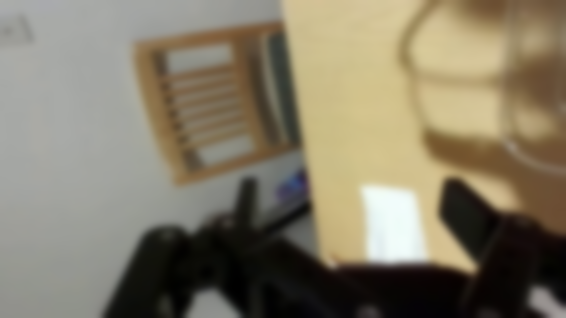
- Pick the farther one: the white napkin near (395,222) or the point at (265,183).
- The point at (265,183)
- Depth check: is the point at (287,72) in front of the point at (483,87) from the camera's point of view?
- No
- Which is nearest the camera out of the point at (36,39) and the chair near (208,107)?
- The point at (36,39)
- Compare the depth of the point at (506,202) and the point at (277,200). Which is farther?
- The point at (277,200)
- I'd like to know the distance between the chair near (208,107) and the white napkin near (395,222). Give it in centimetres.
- 83.8 cm
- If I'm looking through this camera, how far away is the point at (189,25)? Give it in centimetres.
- 108.9 cm
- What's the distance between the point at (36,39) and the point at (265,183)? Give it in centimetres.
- 86.1 cm
